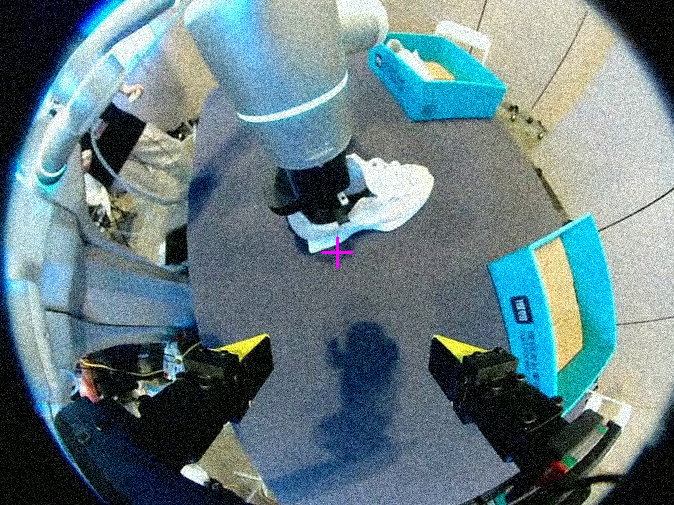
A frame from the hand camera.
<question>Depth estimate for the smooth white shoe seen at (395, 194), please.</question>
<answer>14 inches</answer>
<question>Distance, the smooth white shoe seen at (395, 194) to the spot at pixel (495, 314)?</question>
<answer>13 inches</answer>
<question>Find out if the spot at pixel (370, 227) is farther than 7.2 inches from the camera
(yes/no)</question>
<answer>yes</answer>
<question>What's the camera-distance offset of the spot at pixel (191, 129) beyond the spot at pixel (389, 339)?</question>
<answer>45 inches</answer>
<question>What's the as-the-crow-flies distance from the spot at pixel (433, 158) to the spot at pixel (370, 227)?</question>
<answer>10 inches</answer>
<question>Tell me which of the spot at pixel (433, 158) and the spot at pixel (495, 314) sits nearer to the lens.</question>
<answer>the spot at pixel (495, 314)</answer>
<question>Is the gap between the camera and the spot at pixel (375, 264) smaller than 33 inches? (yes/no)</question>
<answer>yes</answer>
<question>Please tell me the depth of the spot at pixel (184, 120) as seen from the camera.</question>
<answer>56 inches</answer>
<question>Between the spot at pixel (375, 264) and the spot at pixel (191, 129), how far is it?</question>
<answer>95 inches</answer>
